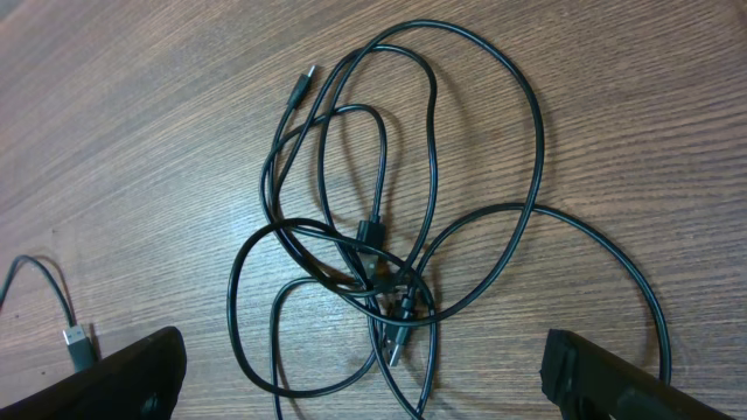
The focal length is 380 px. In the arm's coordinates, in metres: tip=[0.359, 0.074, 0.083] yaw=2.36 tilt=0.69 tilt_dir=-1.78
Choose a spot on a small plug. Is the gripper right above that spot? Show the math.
Small plug: pixel (398, 333)
Spot straight below the gripper: (448, 309)
Gap right in the picture ≈ -0.026 m
Gap up in the picture ≈ -0.013 m
Picture right, in the arm's axes = (cos(yaw), sin(yaw)) = (cos(2.36), sin(2.36)) = (-0.710, 0.704)
Picture up, in the arm's axes = (-sin(yaw), cos(yaw)) = (-0.704, -0.710)
Move = gap right × picture right + gap up × picture up = -0.026 × (-0.710, 0.704) + (-0.013) × (-0.704, -0.710) = (0.028, -0.009) m
Target = tip + move = (0.359, 0.074) + (0.028, -0.009) = (0.387, 0.065) m
Distance to move = √(0.028² + (-0.009)²) = 0.029 m
Lined up (within 0.02 m)? 0.029 ≥ 0.02, so no
